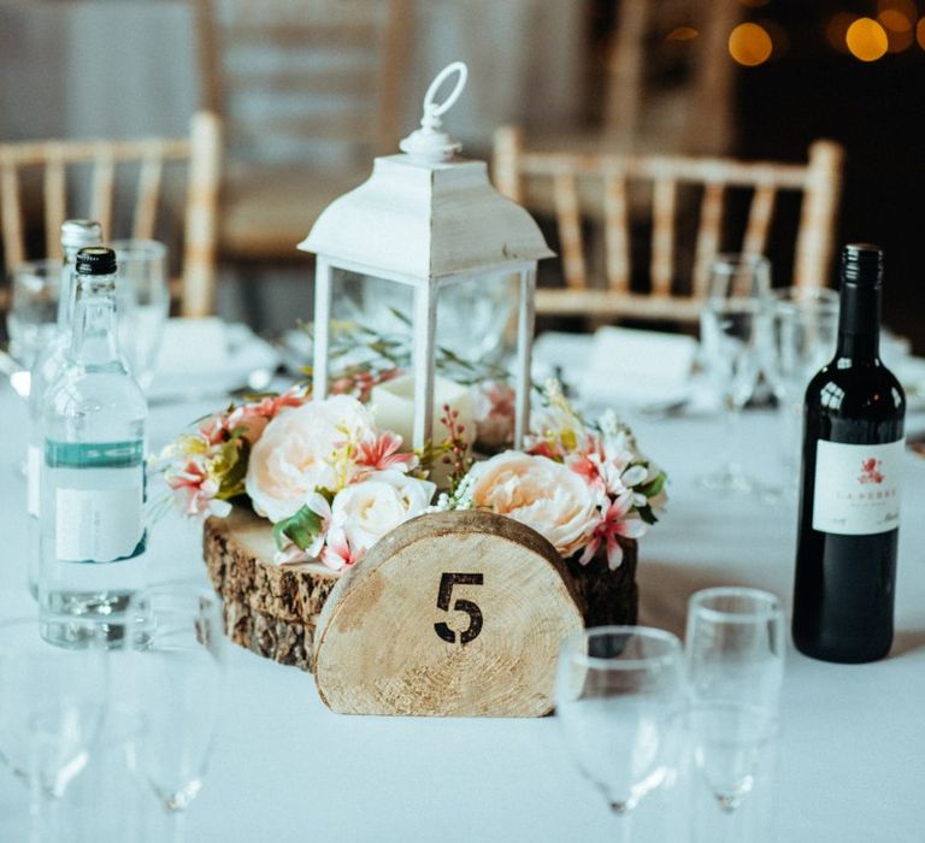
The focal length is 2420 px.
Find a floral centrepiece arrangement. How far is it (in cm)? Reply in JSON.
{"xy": [394, 487], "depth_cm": 171.9}
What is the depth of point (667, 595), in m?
1.900
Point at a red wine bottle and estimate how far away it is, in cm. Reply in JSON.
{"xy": [850, 482], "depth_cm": 170.0}
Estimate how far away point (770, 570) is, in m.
1.968
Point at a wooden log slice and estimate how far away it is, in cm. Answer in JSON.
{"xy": [305, 589], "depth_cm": 171.7}
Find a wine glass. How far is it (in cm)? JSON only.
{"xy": [189, 696], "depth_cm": 141.3}
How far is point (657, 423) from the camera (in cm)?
237.5
